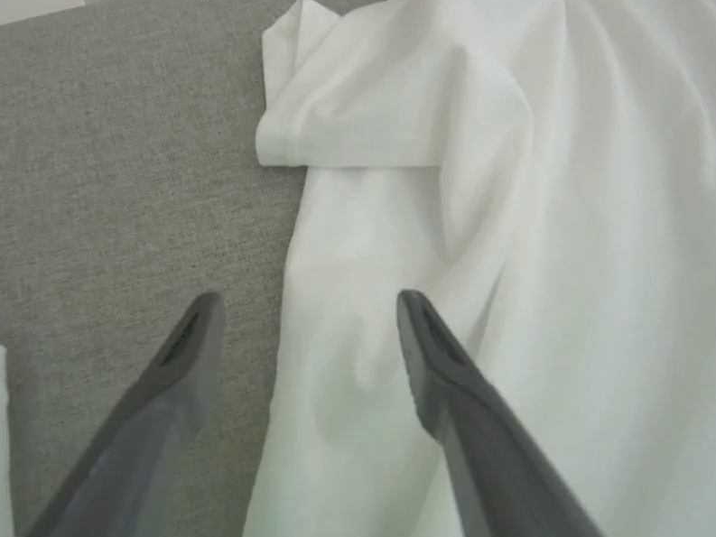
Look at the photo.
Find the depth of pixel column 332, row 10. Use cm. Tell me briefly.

Relative to the camera, pixel column 332, row 10 sits at a depth of 19.8 centimetres.

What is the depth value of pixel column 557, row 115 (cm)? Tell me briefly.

Measured from the camera, pixel column 557, row 115 is 19.7 centimetres away.

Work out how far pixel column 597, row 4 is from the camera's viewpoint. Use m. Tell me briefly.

From the lens, pixel column 597, row 4 is about 0.228 metres away.

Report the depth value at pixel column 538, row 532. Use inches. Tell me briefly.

Along the camera's viewing axis, pixel column 538, row 532 is 2.3 inches out.

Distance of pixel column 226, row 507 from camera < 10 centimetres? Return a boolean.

false

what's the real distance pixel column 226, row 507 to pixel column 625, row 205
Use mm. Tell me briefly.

The real-world distance between pixel column 226, row 507 and pixel column 625, row 205 is approximately 186 millimetres.

